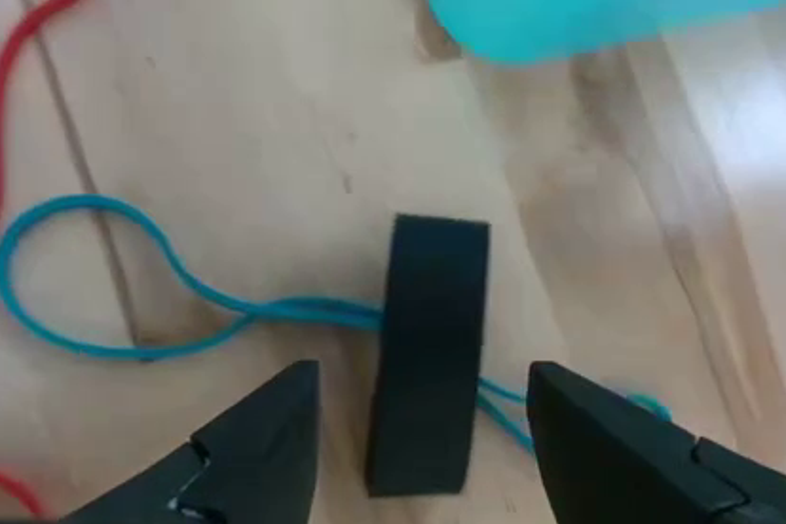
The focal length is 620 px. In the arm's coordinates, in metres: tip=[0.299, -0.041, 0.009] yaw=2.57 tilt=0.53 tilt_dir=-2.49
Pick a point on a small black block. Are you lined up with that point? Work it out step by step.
Small black block: at (424, 405)
Spot straight below the gripper: (421, 392)
Gap right in the image ≈ 0.002 m
Gap up in the image ≈ -0.003 m
Image right, in the arm's axes = (cos(yaw), sin(yaw)) = (cos(2.57), sin(2.57)) = (-0.841, 0.541)
Image up, in the arm's axes = (-sin(yaw), cos(yaw)) = (-0.541, -0.841)
Move = gap right * image right + gap up * image up = 0.002 * (-0.841, 0.541) + (-0.003) * (-0.541, -0.841) = (0.000, 0.004) m
New position = tip + move = (0.299, -0.041) + (0.000, 0.004) = (0.299, -0.037) m
Length of the move = sqrt(0.000^2 + 0.004^2) = 0.004 m
Lined up (within 0.02 m)? 0.004 < 0.02, so yes
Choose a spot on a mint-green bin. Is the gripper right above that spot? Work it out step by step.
Mint-green bin: at (528, 6)
Spot straight below the gripper: (421, 392)
Gap right in the image ≈ 0.015 m
Gap up in the image ≈ 0.070 m
Image right, in the arm's axes = (cos(yaw), sin(yaw)) = (cos(2.57), sin(2.57)) = (-0.841, 0.541)
Image up, in the arm's axes = (-sin(yaw), cos(yaw)) = (-0.541, -0.841)
Move = gap right * image right + gap up * image up = 0.015 * (-0.841, 0.541) + 0.070 * (-0.541, -0.841) = (-0.050, -0.051) m
New position = tip + move = (0.299, -0.041) + (-0.050, -0.051) = (0.249, -0.092) m
Length of the move = sqrt((-0.050)^2 + (-0.051)^2) = 0.071 m
Lined up (within 0.02 m)? 0.071 >= 0.02, so no
